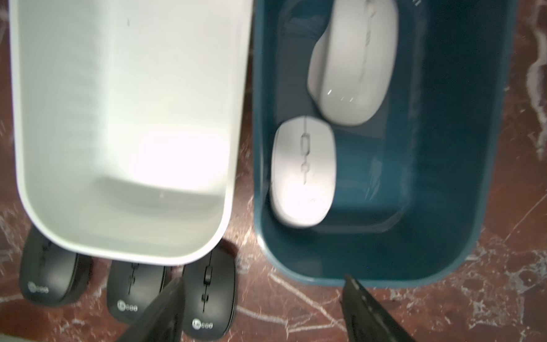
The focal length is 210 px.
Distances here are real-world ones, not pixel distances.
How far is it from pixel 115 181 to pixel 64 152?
0.160ft

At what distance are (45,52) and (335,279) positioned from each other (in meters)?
0.287

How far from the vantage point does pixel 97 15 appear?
0.188 m

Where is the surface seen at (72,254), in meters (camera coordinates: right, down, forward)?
(-0.205, 0.080, 0.203)

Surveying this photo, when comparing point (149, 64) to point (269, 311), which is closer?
point (149, 64)

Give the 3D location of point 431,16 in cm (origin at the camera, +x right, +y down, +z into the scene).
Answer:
(13.8, -12.6, 18.9)

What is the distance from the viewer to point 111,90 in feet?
0.658

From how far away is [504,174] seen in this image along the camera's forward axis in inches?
8.80

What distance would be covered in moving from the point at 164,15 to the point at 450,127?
0.269 m

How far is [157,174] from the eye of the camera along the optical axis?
8.40 inches

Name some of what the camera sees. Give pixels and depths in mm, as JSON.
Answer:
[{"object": "dark teal plastic bin", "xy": [437, 210], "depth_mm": 187}]

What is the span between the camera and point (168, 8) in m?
0.191

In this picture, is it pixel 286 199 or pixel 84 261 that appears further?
pixel 84 261

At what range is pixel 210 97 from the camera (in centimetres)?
20.4

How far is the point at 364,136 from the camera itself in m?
0.212

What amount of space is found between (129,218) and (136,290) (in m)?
0.067

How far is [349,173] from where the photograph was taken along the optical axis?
0.711 ft
